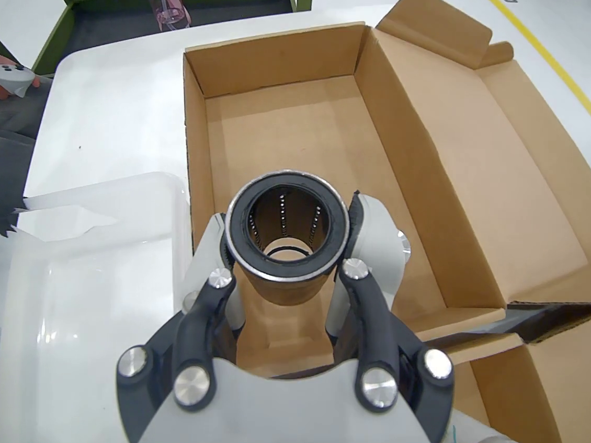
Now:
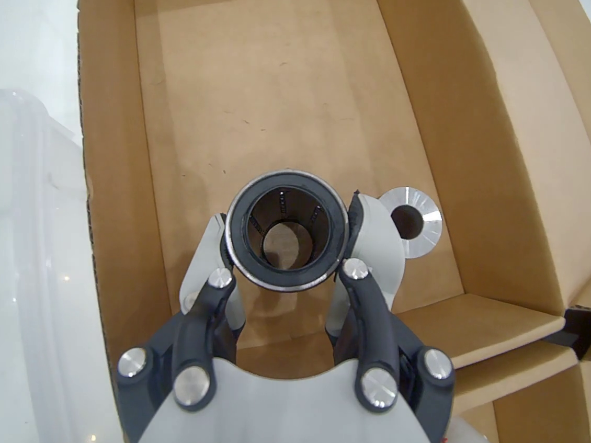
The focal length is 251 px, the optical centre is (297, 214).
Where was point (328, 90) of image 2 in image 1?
[334, 165]
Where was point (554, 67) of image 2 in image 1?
[507, 136]
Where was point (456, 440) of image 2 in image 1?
hidden
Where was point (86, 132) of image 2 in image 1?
[190, 195]
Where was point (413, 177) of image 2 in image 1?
[398, 222]
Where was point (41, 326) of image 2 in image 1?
[126, 331]
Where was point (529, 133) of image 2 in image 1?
[466, 187]
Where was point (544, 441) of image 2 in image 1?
[524, 428]
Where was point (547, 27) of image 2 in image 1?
[502, 105]
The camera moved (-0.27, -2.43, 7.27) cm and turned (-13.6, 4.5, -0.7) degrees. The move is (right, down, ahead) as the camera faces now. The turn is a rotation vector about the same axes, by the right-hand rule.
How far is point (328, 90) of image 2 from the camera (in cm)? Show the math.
In image 1: (334, 165)
Lens distortion: small
Corrected for the turn = (334, 165) rotated by (13.6, -4.5, 0.7) degrees = (317, 100)
Shift in x = 317 - 328 = -11 px
Pixels from centre = 317 - 297 = 20 px
Depth = (focal length · move right - pixels from centre · move ahead) / shift = (251 · (-0.27) - 20 · 7.27) / (-11) = (-67.77 - 145.4) / (-11) = -213.17 / (-11) = 19.4 cm
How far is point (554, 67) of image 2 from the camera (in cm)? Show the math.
In image 1: (507, 136)
Lens distortion: too large to triangulate
Depth ≈ 21.2 cm
